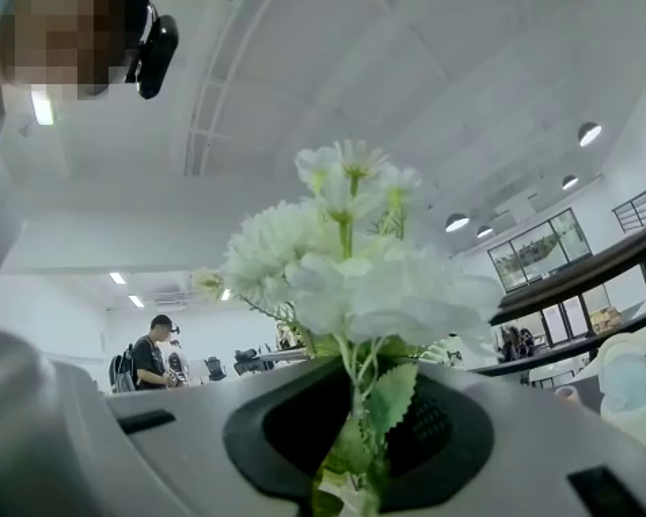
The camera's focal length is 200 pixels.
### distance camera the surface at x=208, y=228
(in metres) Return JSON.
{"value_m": 2.639}

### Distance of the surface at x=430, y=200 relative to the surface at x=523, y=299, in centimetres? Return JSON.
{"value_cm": 477.0}

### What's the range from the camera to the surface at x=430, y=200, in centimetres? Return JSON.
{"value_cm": 443.8}

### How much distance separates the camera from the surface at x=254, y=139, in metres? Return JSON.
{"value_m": 2.527}

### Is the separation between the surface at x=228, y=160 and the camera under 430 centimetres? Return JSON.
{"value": true}

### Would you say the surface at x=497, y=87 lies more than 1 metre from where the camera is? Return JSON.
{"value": true}

